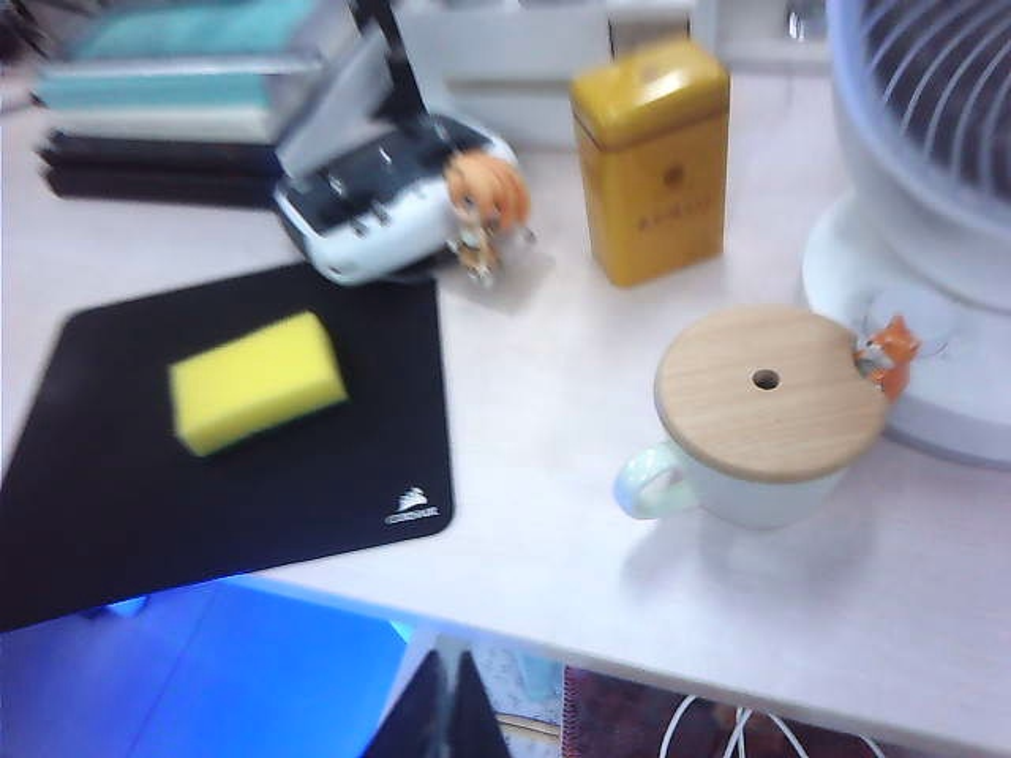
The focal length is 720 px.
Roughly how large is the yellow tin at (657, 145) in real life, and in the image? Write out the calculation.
True size ≈ 14.1 cm
Edges: (644, 49), (675, 267)
Size in the image = √((675 - 644)² + (267 - 49)²) = 220 px
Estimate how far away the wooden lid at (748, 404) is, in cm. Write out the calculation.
True size ≈ 9.5 cm
Edges: (676, 441), (853, 352)
Size in the image = √((853 - 676)² + (441 - 352)²) = 198 px
Depth = focal length · true size / size in the image = 720 · 9.5 / 198 = 34.5 cm
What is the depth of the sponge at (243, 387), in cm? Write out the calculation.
True size ≈ 10.6 cm
Edges: (175, 415), (331, 352)
Size in the image = √((331 - 175)² + (415 - 352)²) = 168 px
Depth = focal length · true size / size in the image = 720 · 10.6 / 168 = 45.4 cm
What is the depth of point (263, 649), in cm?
118.9
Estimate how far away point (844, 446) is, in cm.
31.5
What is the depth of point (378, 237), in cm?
50.5
